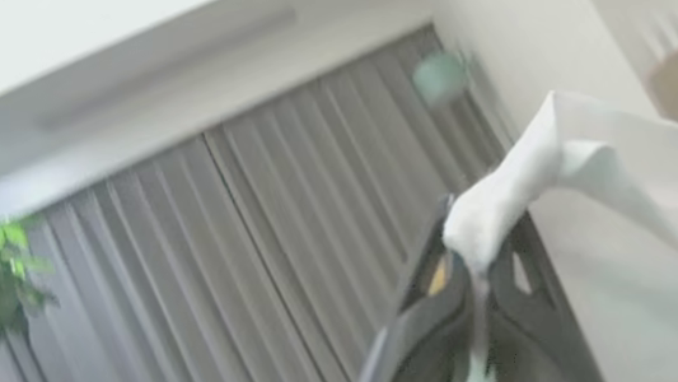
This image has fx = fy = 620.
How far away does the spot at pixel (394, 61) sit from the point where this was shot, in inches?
about 154.3 in
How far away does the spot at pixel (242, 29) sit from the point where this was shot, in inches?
about 143.3 in
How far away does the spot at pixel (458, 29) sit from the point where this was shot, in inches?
about 135.3 in
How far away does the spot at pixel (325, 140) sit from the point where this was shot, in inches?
about 152.0 in
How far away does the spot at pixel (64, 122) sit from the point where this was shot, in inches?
about 148.5 in
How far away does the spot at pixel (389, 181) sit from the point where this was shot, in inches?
about 149.4 in
